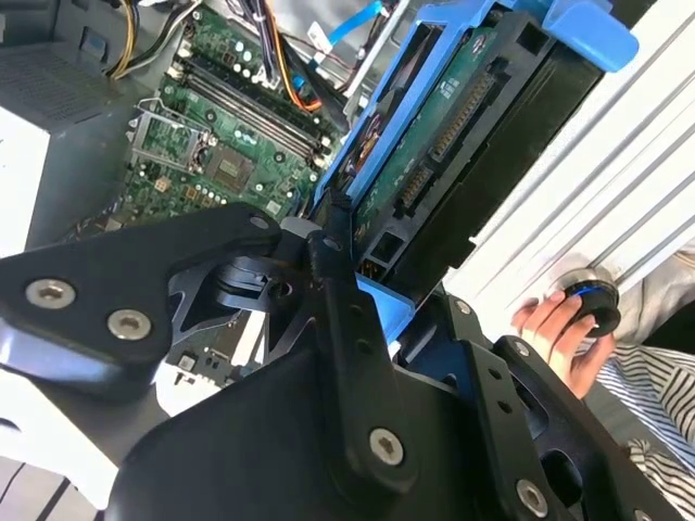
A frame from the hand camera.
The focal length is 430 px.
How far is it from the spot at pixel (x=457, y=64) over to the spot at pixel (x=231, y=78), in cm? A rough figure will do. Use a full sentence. As the crow flies, the spot at pixel (x=457, y=64) to the spot at pixel (x=231, y=78) is 30 centimetres.
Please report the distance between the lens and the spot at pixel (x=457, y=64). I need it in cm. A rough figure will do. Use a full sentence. Measured from the camera, the spot at pixel (x=457, y=64) is 12 centimetres away.
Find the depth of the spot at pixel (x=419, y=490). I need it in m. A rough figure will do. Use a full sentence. From the lens, the spot at pixel (x=419, y=490) is about 0.07 metres away.
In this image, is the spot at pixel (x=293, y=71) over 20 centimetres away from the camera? Yes.
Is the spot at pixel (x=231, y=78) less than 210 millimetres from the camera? No.
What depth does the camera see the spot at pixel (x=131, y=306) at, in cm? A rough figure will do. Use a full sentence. From the lens, the spot at pixel (x=131, y=306) is about 7 centimetres away.
